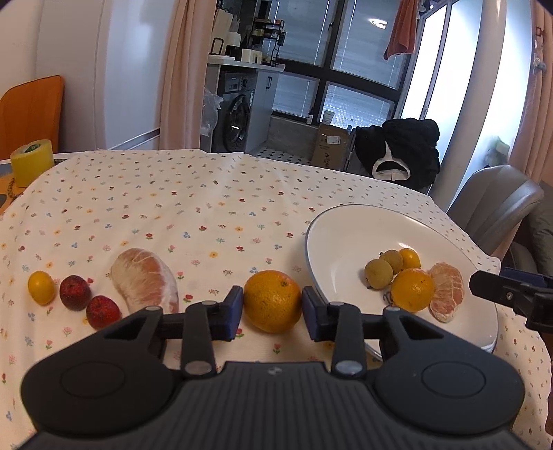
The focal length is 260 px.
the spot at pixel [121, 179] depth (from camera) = 0.299 meters.
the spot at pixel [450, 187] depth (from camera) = 1.041 meters.
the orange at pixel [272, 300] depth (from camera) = 0.135 meters.
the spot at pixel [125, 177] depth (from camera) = 0.304 meters.
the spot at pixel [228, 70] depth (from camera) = 1.351 meters.
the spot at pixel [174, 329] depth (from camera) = 0.087 meters.
